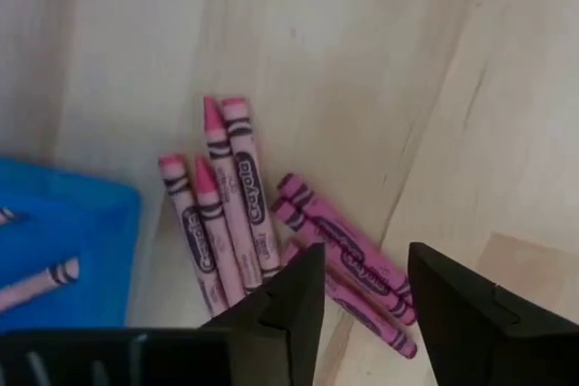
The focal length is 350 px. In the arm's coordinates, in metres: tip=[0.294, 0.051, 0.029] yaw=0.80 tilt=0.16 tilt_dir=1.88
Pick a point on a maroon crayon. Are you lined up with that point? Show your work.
Maroon crayon: pixel (341, 258)
Where the gripper would land: (356, 217)
Error right in the picture ≈ -0.007 m
Error up in the picture ≈ -0.016 m
Picture right, in the arm's axes = (cos(yaw), sin(yaw)) = (cos(0.80), sin(0.80)) = (0.697, 0.717)
Picture up, in the arm's axes = (-sin(yaw), cos(yaw)) = (-0.717, 0.697)
Move = error right · picture right + error up · picture up = -0.007 · (0.697, 0.717) + (-0.016) · (-0.717, 0.697) = (0.007, -0.016) m
New position = tip + move = (0.294, 0.051) + (0.007, -0.016) = (0.301, 0.035) m
Length of the move = √(0.007² + (-0.016)²) = 0.017 m
Lined up (within 0.02 m)? 0.017 < 0.02, so yes
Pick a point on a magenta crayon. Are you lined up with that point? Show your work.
Magenta crayon: pixel (214, 124)
Where the gripper would land: (356, 217)
Error right in the picture ≈ -0.053 m
Error up in the picture ≈ 0.039 m
Picture right, in the arm's axes = (cos(yaw), sin(yaw)) = (cos(0.80), sin(0.80)) = (0.697, 0.717)
Picture up, in the arm's axes = (-sin(yaw), cos(yaw)) = (-0.717, 0.697)
Move = error right · picture right + error up · picture up = -0.053 · (0.697, 0.717) + 0.039 · (-0.717, 0.697) = (-0.065, -0.011) m
New position = tip + move = (0.294, 0.051) + (-0.065, -0.011) = (0.229, 0.040) m
Length of the move = √((-0.065)² + (-0.011)²) = 0.066 m
Lined up (within 0.02 m)? 0.066 ≥ 0.02, so no
